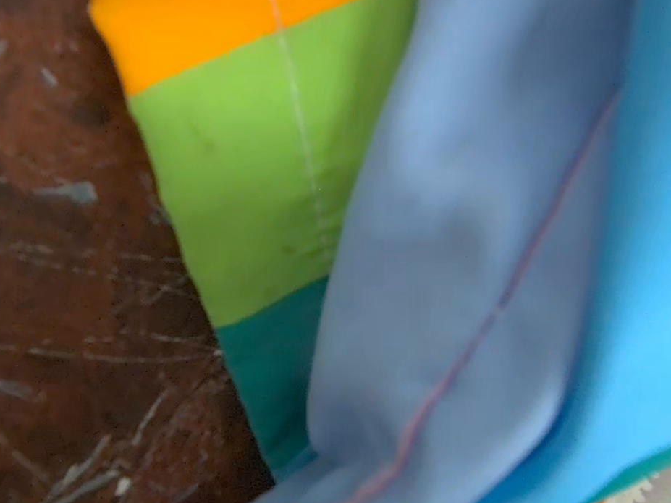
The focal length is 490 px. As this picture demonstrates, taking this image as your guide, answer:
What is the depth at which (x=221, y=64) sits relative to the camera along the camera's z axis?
2.63 inches

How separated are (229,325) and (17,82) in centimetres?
4.3

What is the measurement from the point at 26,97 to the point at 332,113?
0.042 m

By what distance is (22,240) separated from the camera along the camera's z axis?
69 millimetres

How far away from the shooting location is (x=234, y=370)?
0.272 feet

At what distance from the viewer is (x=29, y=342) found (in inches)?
2.79

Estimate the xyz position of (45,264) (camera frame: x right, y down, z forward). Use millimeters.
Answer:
(-42, 2, 71)

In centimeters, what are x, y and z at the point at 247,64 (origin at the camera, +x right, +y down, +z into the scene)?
(-1.2, -2.4, 6.7)

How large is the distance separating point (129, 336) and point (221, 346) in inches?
0.58

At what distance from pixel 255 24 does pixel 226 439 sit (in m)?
0.065

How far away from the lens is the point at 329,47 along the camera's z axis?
69mm

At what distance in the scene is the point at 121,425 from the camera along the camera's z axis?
0.079 m

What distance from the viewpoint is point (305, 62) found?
0.225ft

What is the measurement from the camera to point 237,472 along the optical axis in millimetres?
90

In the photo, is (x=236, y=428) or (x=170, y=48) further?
(x=236, y=428)

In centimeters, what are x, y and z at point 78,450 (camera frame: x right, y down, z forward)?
(-4.1, 3.0, 7.6)

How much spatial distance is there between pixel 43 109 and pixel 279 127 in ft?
0.108

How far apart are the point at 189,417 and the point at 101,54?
0.056 m

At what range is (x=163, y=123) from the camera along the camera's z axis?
0.222 ft
